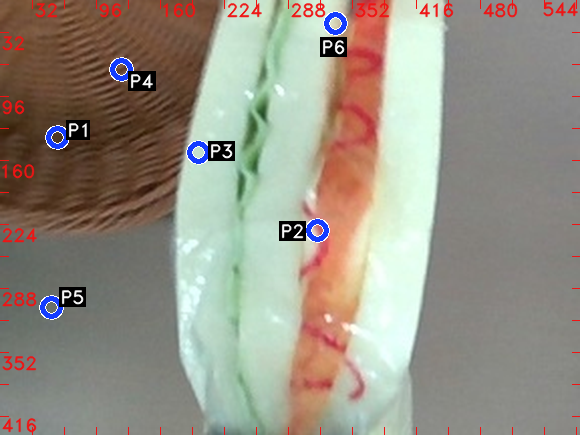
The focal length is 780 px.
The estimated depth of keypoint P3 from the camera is 0.131 metres.
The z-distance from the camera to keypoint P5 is 0.562 metres.
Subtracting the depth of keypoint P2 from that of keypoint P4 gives 0.339 metres.
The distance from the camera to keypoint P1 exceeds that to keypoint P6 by 0.351 metres.
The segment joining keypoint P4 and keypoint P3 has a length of 0.346 metres.
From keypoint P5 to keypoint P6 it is 0.468 metres.
